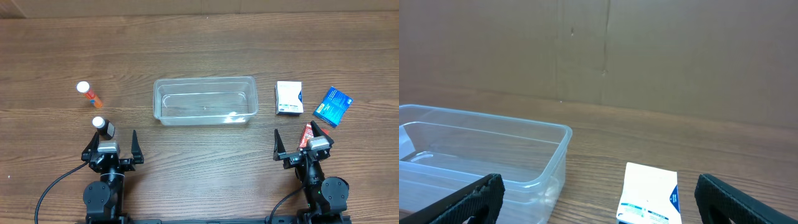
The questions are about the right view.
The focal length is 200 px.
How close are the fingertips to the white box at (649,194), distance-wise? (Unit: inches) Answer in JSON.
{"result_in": 8.5}
